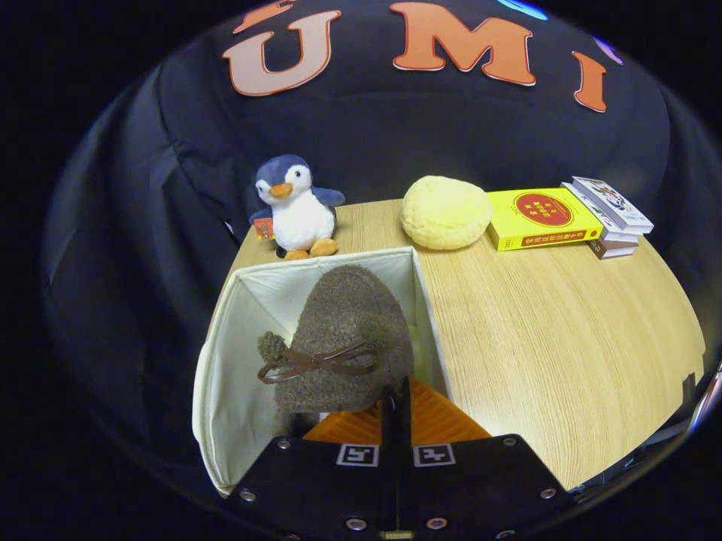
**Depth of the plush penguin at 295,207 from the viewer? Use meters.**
About 0.42 m.

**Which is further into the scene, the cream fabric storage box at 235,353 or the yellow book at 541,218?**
The yellow book.

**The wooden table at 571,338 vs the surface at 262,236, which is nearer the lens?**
The wooden table at 571,338.

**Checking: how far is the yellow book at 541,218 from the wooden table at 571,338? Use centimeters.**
About 28 cm.

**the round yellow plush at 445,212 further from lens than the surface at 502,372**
Yep.

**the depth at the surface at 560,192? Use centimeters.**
About 42 cm.

